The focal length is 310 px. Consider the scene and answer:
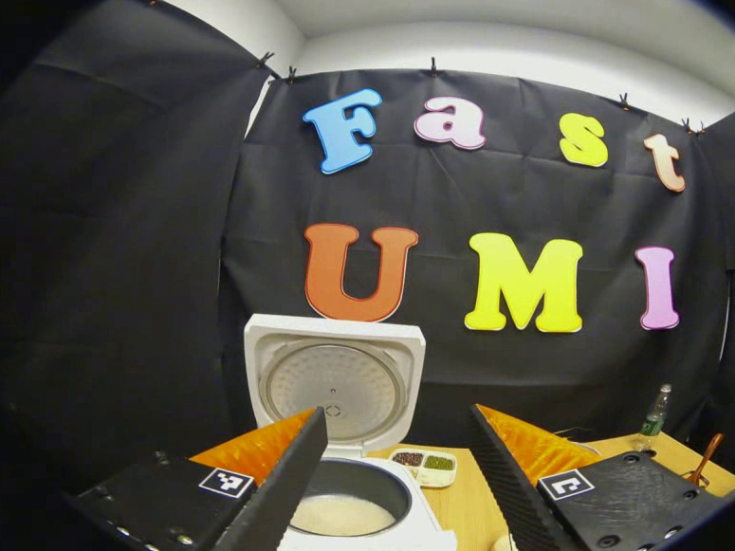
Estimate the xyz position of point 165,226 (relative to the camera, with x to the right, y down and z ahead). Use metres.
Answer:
(-0.519, -0.140, 0.637)

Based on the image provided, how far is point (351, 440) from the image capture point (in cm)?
40.3

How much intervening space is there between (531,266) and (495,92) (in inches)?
25.67

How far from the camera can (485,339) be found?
2.358 feet

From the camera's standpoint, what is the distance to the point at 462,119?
2.518 ft

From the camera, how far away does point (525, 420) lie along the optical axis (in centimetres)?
66.5

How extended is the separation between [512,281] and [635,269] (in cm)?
40.3

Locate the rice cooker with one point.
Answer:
(358, 521)

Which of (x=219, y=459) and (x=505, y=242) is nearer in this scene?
(x=219, y=459)

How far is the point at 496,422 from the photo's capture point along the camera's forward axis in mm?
115

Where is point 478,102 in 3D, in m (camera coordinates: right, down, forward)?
(0.325, -0.622, 0.761)

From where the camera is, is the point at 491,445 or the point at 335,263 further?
the point at 335,263

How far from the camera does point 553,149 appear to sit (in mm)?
698

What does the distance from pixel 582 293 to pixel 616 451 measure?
0.51m

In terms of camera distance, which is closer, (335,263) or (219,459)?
(219,459)

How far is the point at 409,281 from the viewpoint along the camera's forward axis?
776 mm

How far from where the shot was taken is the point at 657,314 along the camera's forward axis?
0.57m

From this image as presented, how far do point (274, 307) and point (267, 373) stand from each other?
1.545ft
